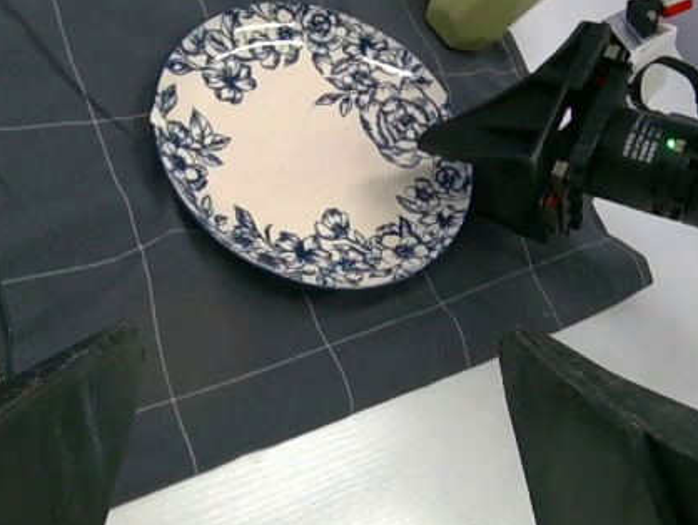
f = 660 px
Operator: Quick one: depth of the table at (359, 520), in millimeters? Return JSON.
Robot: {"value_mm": 365}
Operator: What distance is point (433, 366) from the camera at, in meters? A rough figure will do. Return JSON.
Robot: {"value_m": 0.42}
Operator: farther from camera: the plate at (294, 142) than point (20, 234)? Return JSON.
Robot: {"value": true}
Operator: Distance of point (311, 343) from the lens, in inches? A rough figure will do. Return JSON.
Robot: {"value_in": 15}
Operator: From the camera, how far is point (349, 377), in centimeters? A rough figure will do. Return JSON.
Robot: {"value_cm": 39}
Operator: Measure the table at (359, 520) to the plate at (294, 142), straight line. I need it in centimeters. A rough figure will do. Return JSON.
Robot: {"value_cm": 24}
